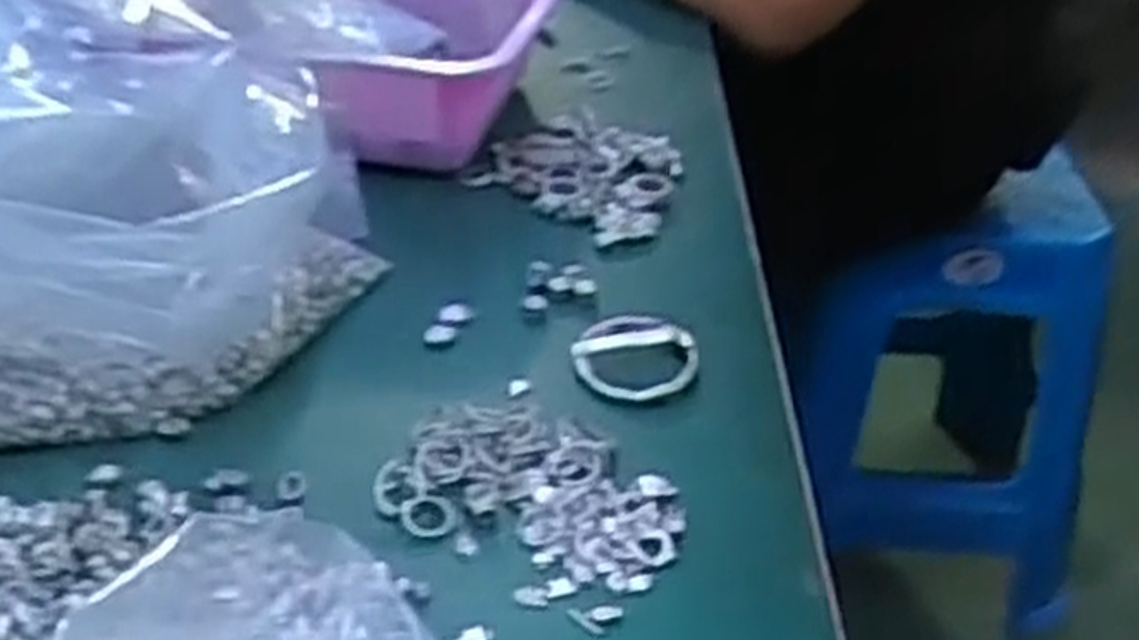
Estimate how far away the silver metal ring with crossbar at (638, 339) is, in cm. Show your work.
Endpoints: (571, 360), (700, 360)
Real span ≈ 6.1 cm
Apparent span = 700 - 571 = 129 px
Focal length ≈ 1350 px
Depth = focal length · real span / apparent span = 1350 · 6.1 / 129 = 63.8 cm
